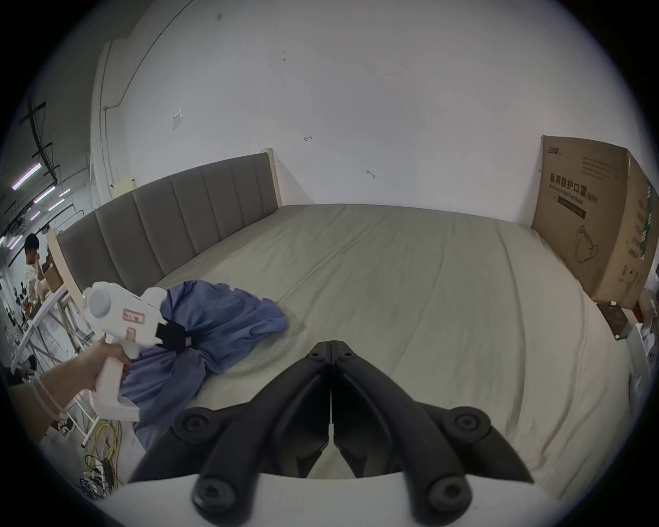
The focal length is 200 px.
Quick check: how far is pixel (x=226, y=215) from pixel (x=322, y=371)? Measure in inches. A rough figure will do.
Approximately 36 inches.
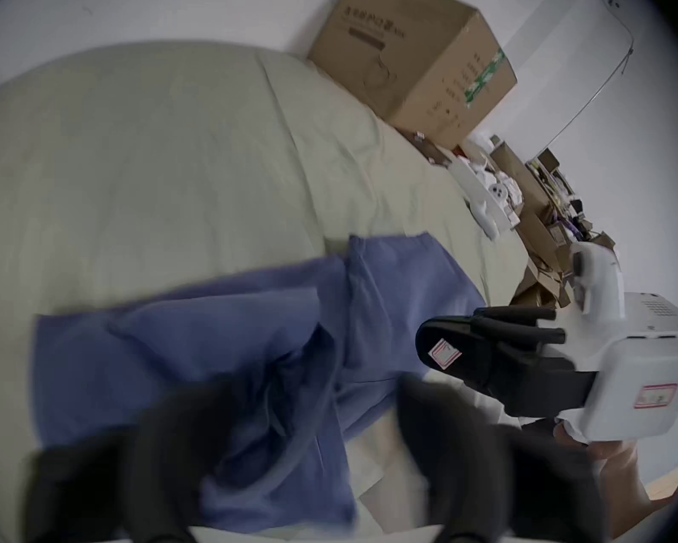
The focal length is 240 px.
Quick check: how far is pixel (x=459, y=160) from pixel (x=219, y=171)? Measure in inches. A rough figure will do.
Approximately 29 inches.
